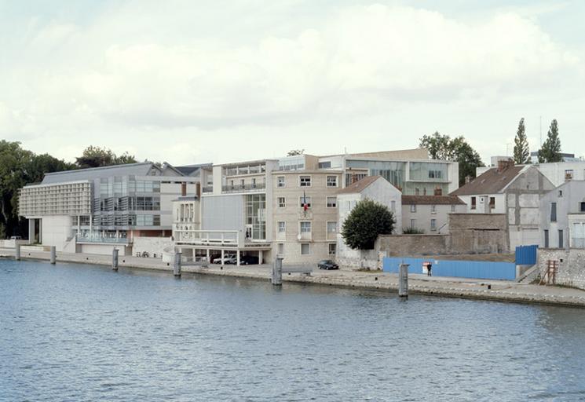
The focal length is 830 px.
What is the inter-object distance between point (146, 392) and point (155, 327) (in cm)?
2001

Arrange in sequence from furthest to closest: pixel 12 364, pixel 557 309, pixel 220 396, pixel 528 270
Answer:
pixel 528 270 > pixel 557 309 > pixel 12 364 > pixel 220 396

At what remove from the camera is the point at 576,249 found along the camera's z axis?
72.0m

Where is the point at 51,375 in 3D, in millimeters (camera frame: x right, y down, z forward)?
(-14145, 10252, 48688)

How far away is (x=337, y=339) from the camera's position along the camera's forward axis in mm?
58000

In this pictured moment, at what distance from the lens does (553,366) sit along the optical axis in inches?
1903

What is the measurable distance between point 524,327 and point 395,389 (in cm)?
1855

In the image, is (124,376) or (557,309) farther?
(557,309)

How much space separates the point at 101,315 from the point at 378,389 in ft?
113

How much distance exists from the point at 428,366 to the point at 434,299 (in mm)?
25293

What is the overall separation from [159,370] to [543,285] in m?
38.8

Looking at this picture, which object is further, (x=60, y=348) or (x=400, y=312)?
(x=400, y=312)

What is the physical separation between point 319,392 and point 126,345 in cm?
1850

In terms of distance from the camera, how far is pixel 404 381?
1826 inches

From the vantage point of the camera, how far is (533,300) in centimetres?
6912

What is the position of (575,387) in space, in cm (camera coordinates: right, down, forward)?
(1503, 989, 4400)

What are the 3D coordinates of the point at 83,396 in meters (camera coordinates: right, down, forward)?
(-11.00, 10.32, 43.69)

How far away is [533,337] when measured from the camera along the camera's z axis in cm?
5603

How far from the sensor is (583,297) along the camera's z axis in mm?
66062

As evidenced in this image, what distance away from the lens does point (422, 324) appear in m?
62.2

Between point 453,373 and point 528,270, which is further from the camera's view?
point 528,270

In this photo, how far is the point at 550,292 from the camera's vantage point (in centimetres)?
6975

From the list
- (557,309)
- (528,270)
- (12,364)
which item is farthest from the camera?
(528,270)
